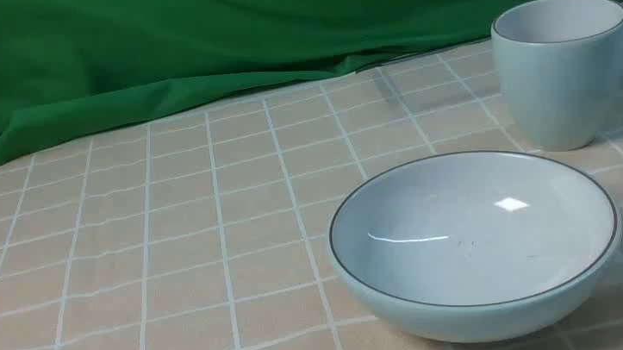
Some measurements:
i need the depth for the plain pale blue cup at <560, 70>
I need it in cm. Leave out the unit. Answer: 44
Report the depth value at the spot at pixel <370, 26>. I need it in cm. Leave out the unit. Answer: 65
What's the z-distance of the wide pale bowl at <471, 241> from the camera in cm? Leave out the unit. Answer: 40
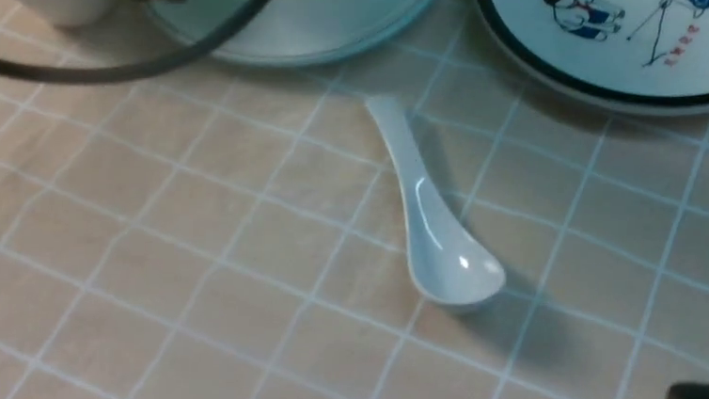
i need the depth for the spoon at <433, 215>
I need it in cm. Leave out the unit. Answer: 41
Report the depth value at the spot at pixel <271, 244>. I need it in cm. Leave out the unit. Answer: 42
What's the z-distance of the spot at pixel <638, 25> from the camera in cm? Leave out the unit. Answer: 47
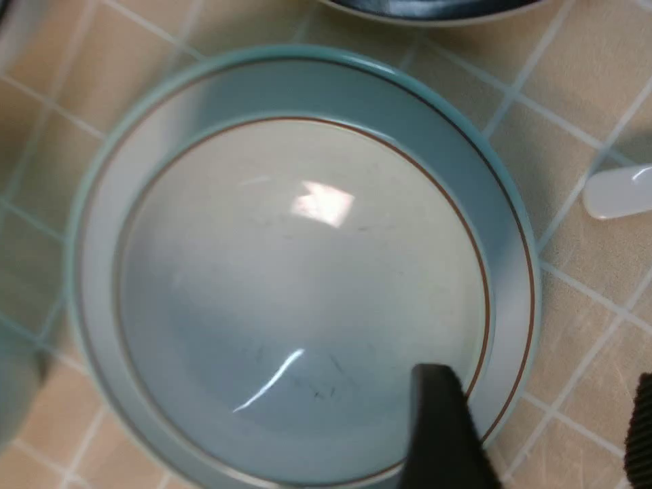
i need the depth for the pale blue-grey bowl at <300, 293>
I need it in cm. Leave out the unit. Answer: 23
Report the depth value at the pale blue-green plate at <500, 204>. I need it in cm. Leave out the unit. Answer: 21
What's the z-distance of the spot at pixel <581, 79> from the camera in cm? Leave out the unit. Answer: 22
